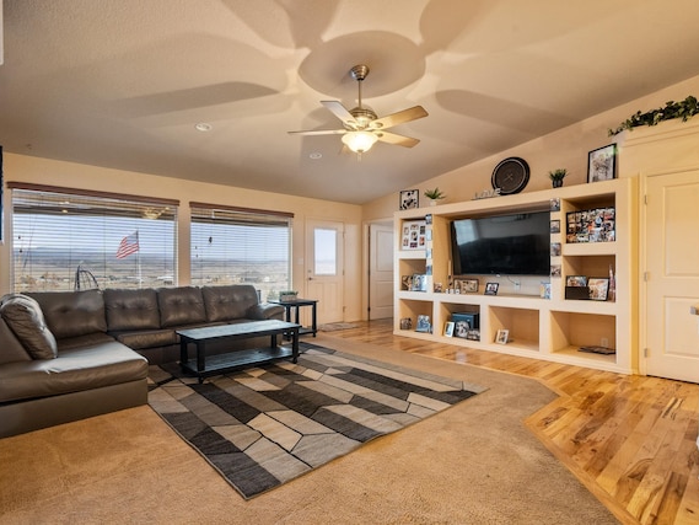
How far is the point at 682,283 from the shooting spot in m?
3.53

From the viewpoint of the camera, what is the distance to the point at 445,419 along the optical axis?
106 inches

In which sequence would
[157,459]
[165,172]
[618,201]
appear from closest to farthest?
[157,459] → [618,201] → [165,172]

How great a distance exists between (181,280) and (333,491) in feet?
14.0

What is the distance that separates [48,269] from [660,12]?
6264 millimetres

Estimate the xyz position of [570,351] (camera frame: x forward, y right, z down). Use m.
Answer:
(4.46, 2.60, 1.04)

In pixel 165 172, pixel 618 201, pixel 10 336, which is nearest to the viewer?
pixel 10 336

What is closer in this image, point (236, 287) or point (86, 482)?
point (86, 482)

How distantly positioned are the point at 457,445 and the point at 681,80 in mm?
4129

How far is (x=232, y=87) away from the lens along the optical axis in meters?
3.30

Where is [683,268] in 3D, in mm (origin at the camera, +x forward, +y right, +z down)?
(3525, 3110, 57)

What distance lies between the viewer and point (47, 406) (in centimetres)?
256

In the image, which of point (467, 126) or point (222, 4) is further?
point (467, 126)

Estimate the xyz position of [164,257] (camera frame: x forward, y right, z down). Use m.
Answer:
(5.28, -2.55, -0.07)

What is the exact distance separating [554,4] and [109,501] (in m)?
3.87

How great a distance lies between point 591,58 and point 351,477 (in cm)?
370

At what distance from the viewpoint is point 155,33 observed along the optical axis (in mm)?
2570

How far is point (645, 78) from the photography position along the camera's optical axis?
3588 millimetres

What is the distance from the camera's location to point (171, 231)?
534 centimetres

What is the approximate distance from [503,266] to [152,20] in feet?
14.8

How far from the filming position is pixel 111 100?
335 cm

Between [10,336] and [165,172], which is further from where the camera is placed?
[165,172]

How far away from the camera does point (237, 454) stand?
2.21 m
